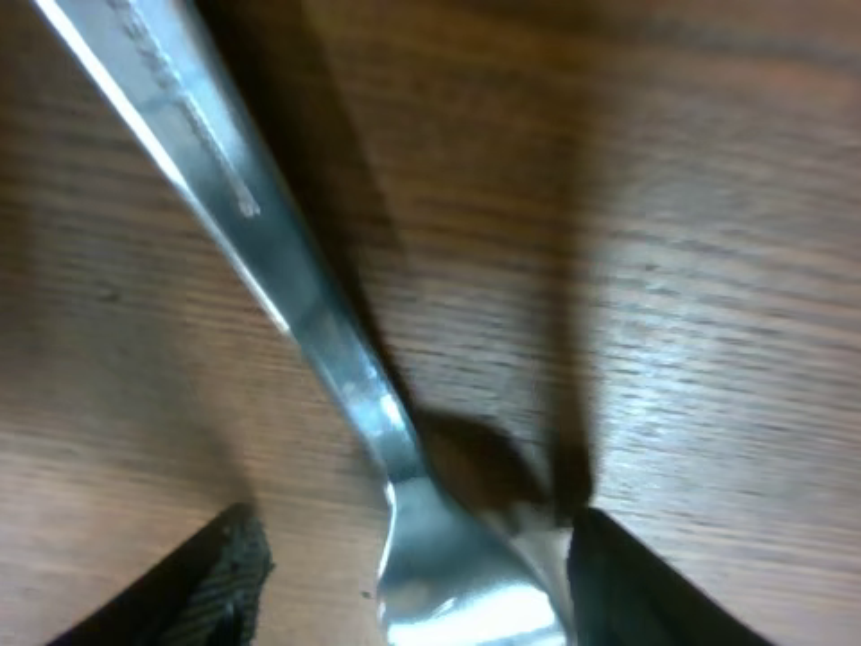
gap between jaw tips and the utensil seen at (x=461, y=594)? Measured from the fingertips, the utensil seen at (x=461, y=594) is 12mm away.
